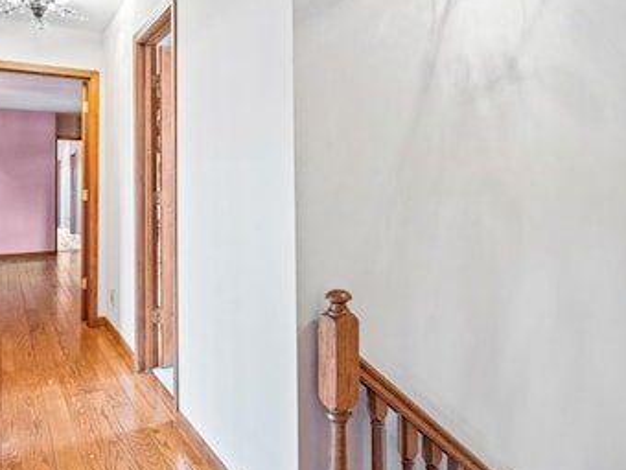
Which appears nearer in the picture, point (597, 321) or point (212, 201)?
point (212, 201)

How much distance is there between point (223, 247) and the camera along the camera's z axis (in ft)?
6.70

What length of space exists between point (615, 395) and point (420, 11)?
6.73 feet

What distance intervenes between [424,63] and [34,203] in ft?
25.2

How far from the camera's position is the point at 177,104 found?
2.47m

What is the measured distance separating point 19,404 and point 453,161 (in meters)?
2.52

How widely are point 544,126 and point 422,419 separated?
1345 millimetres

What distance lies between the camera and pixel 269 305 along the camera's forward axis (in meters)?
1.75

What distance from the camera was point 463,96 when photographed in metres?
1.98

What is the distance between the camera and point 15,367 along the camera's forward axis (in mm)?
3215

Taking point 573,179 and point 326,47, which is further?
point 573,179

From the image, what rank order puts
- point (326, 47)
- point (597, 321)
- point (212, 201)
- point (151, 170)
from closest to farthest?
point (326, 47) → point (212, 201) → point (597, 321) → point (151, 170)

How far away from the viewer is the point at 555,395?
7.85ft

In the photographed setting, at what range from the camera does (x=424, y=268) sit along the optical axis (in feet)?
6.24

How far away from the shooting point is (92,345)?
12.1 feet

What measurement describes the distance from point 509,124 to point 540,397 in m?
1.15

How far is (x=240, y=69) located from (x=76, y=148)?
359 inches

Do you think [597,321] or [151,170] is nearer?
[597,321]

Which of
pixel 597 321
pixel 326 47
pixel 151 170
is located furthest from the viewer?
pixel 151 170

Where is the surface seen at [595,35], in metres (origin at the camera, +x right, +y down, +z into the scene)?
(1.31, -0.94, 2.48)

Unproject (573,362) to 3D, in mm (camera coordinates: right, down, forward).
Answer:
(1141, 550, 2461)

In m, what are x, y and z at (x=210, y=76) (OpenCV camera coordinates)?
(-0.44, -0.67, 2.10)

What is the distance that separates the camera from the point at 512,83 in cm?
215
